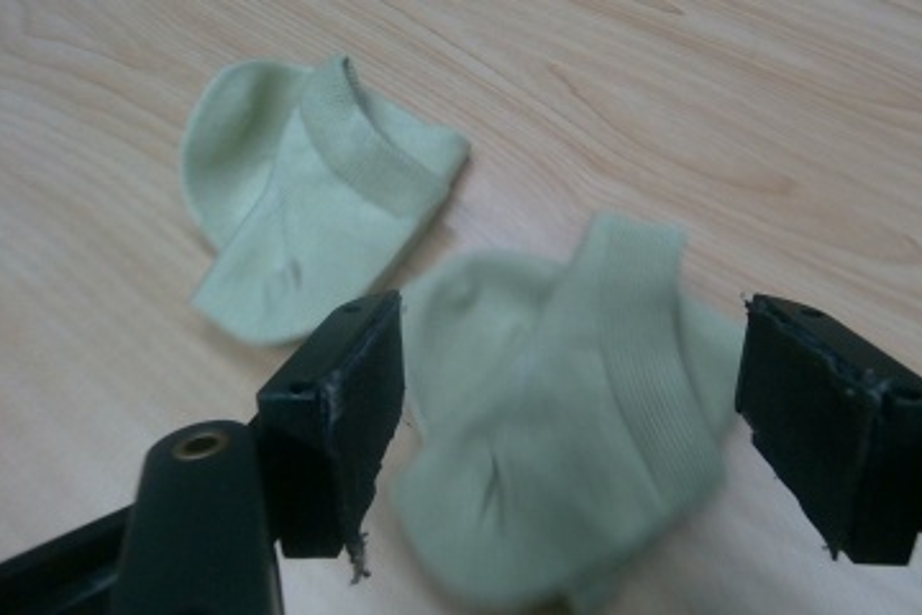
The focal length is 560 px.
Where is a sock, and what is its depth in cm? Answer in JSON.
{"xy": [318, 172], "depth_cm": 16.7}
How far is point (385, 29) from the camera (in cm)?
22.2
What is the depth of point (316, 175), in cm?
16.7
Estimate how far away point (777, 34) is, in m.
0.215
